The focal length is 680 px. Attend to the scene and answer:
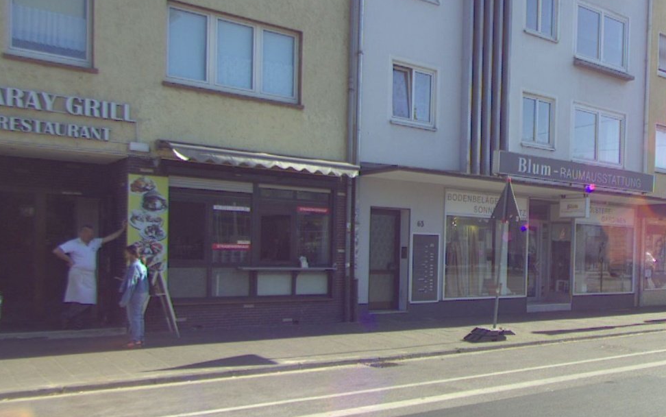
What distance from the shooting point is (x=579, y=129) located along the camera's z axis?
2151 centimetres

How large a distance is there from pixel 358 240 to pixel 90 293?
17.9 feet

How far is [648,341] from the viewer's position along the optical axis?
12.0 meters

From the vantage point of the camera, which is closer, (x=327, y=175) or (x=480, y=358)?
(x=480, y=358)

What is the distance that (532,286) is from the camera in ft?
60.5

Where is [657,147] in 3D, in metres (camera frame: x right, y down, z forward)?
(10.01, -1.87, 19.97)

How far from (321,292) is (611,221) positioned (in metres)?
9.46

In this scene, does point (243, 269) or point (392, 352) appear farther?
point (243, 269)

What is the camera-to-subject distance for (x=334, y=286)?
14.1 meters

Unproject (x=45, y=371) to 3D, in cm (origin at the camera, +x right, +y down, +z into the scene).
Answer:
(-354, 198, 911)

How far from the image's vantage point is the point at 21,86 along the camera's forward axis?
1155 cm

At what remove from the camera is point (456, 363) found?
9825 millimetres

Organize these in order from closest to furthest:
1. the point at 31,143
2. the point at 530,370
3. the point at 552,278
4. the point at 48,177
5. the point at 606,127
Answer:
the point at 530,370 < the point at 31,143 < the point at 48,177 < the point at 552,278 < the point at 606,127

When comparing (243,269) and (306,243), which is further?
(306,243)

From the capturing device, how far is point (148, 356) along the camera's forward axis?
1014cm

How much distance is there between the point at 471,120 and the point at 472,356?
23.1ft

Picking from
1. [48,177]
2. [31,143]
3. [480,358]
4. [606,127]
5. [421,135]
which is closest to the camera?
[480,358]

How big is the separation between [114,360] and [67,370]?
0.76m

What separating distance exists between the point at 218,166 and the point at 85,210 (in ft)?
11.2

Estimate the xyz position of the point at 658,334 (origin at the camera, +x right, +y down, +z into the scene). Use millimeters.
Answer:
(6681, 2474, 13058)

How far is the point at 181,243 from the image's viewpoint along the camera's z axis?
17.6 metres

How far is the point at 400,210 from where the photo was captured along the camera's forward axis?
1538 cm

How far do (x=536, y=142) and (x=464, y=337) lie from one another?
277 inches
